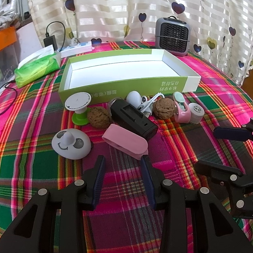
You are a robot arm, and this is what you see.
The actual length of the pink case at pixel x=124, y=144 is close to 4.8cm.
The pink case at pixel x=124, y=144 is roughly 2.1cm across.
